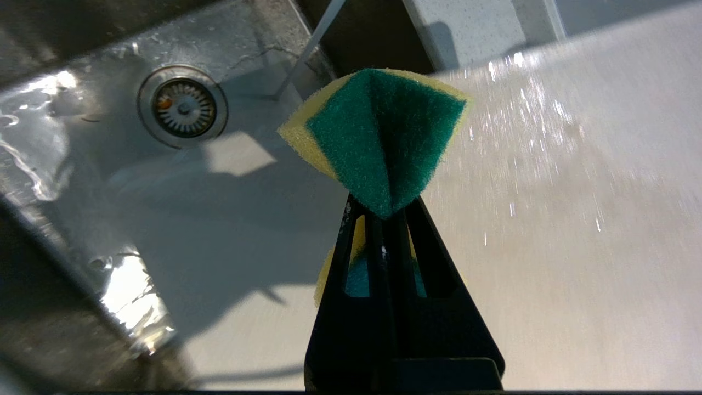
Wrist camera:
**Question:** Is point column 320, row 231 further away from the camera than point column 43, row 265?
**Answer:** Yes

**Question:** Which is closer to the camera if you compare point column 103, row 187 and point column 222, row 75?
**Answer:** point column 103, row 187

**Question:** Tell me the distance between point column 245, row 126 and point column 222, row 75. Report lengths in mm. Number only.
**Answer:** 84

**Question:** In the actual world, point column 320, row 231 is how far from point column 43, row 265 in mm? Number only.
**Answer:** 365

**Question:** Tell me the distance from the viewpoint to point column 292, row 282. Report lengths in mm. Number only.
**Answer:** 563

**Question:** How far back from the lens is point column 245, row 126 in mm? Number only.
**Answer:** 562

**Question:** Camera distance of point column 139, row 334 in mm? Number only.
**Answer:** 471

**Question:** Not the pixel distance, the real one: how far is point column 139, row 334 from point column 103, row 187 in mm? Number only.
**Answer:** 203

